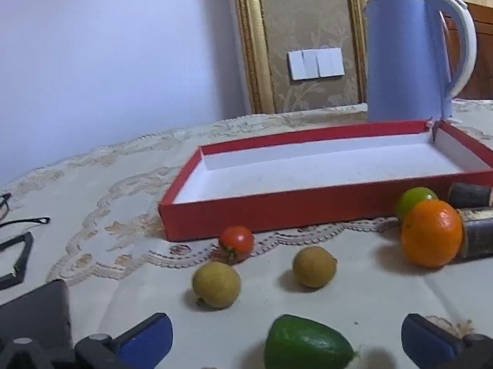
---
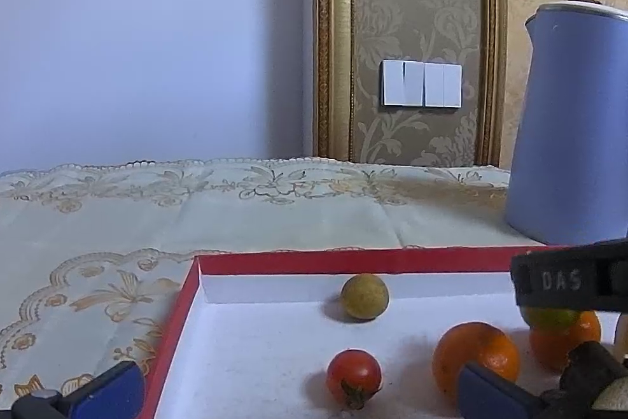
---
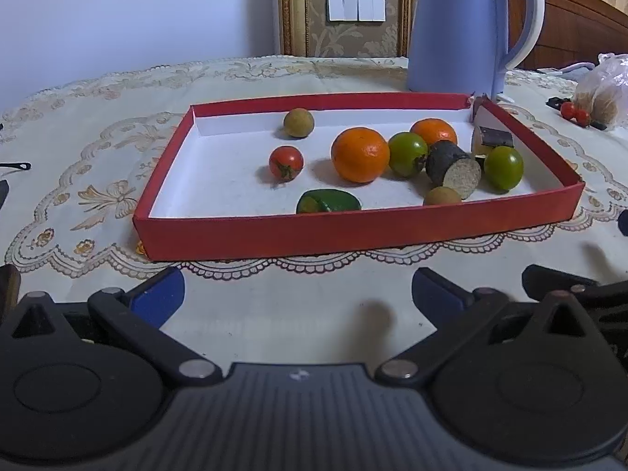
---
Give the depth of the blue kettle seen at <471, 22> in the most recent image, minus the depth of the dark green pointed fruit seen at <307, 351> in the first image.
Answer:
0.231 m
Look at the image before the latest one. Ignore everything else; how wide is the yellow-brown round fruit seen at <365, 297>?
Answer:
About 0.031 m
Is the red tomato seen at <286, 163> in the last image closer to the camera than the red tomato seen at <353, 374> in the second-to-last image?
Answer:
No
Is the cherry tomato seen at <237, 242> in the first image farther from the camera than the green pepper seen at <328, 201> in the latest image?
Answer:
Yes
